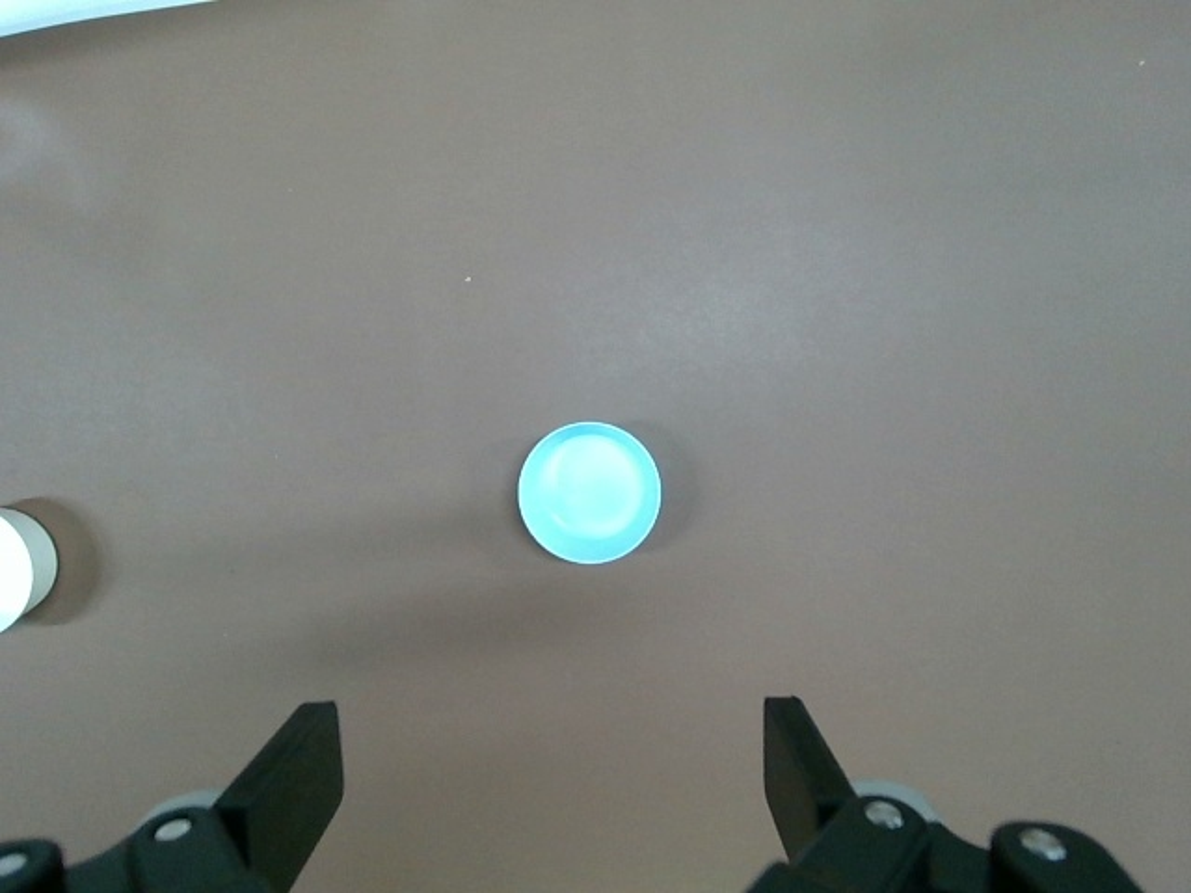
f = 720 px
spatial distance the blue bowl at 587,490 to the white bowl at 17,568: 49.5 cm
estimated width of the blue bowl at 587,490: 12.6 cm
